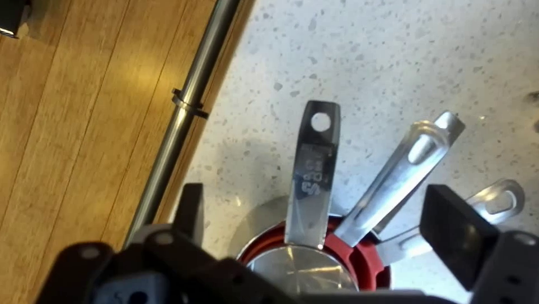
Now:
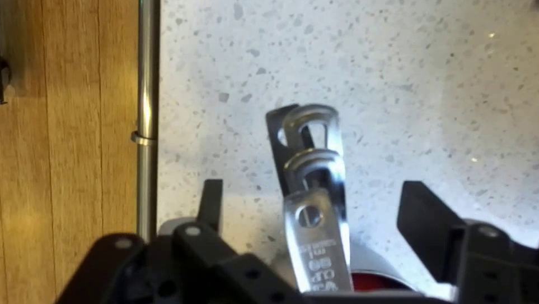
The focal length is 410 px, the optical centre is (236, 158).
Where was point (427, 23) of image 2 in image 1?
[447, 84]
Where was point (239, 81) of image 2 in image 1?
[294, 78]
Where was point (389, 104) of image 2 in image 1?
[399, 134]
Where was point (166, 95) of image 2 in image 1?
[235, 69]
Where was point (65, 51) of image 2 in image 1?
[90, 10]
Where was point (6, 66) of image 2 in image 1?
[29, 4]
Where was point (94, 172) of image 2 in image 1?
[77, 132]
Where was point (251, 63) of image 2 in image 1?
[308, 67]
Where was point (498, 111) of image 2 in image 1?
[477, 169]
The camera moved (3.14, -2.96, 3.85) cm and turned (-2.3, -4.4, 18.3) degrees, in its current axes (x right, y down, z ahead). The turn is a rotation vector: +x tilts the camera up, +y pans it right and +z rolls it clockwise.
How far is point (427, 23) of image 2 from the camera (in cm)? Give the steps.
In image 1: (447, 84)
Lens distortion: small
Corrected for the turn = (447, 84) rotated by (2.3, 4.4, -18.3) degrees = (452, -8)
Disparity in y = -8 - 23 = -31 px
Pixels from centre = -8 - 158 = -166 px
Depth = (focal length * move down - pixels from centre * move ahead) / disparity = (410 * (-2.96) - (-166) * 3.85) / (-31) = (-1213.6 - (-639.1)) / (-31) = -574.5 / (-31) = 18.5 cm
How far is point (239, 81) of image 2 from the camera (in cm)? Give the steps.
In image 1: (294, 78)
Lens distortion: small
Corrected for the turn = (294, 78) rotated by (2.3, 4.4, -18.3) degrees = (295, 40)
Disparity in x = 295 - 239 = 56 px
Pixels from centre = 295 - 236 = 59 px
Depth = (focal length * move right - pixels from centre * move ahead) / disparity = (410 * 3.14 - 59 * 3.85) / 56 = (1287.4 - 227.15) / 56 = 1060.25 / 56 = 18.9 cm
